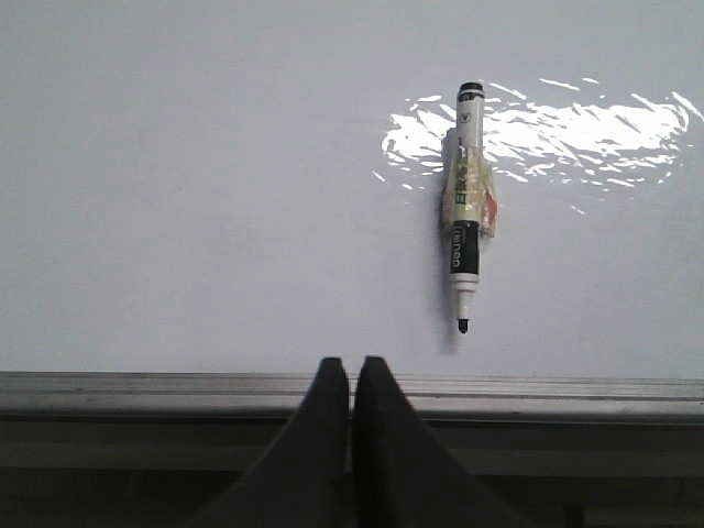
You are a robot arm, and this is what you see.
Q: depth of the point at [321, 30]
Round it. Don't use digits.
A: thirty-five centimetres
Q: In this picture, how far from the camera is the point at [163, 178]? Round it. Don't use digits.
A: thirty-one centimetres
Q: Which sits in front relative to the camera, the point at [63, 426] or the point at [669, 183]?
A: the point at [63, 426]
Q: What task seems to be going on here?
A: The gripper may be about to reach for the marker, though the photo doesn't make the task certain.
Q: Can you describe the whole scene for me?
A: A marker with a black tip is in front of a pale, smooth surface, with a small crinkled thing behind it. Bright light reflects off the surface near the marker. A metallic strip runs across below, and a dark shape sticks up from the bottom edge of the photo.
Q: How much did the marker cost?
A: I can't tell the marker's price from the photo.
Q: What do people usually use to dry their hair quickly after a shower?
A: A hair dryer
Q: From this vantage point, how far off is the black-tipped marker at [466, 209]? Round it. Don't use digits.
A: twenty-eight centimetres
